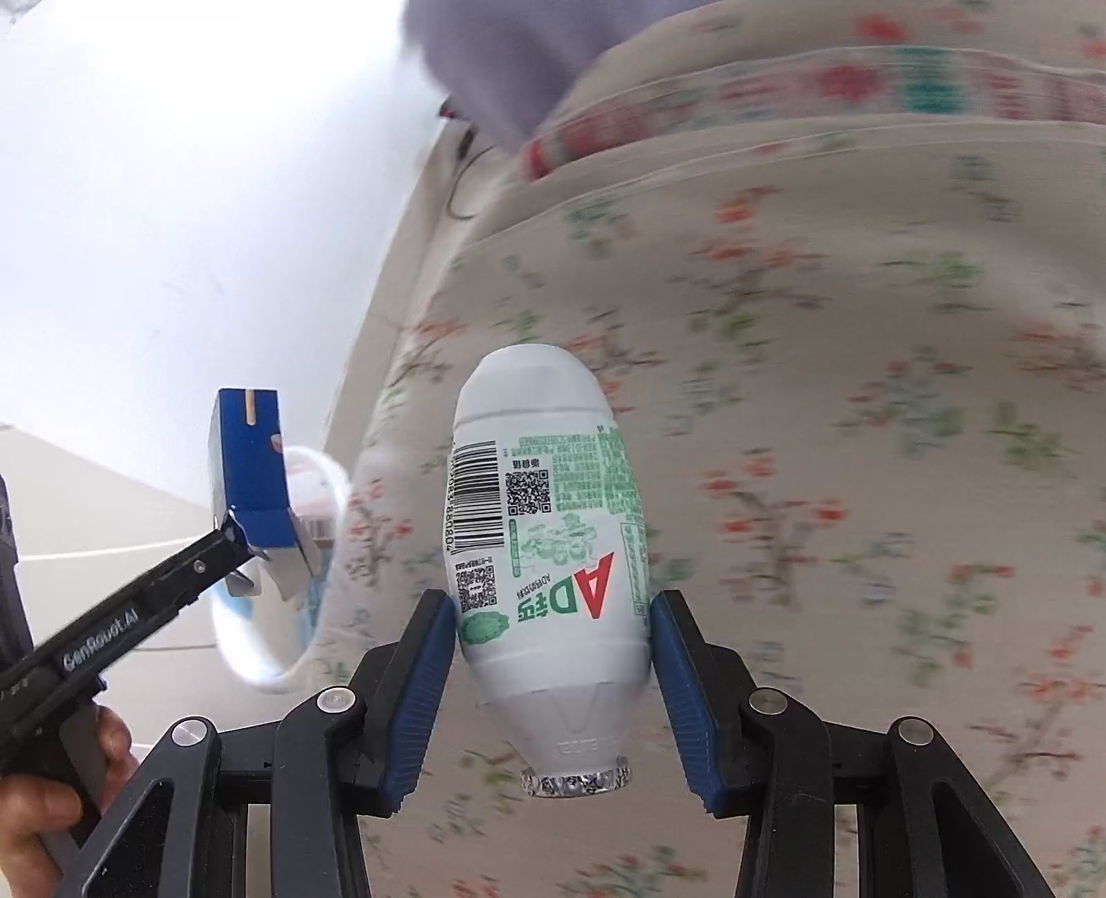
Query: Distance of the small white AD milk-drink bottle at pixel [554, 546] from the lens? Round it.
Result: 10cm
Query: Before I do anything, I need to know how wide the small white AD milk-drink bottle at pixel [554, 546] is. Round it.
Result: 5cm
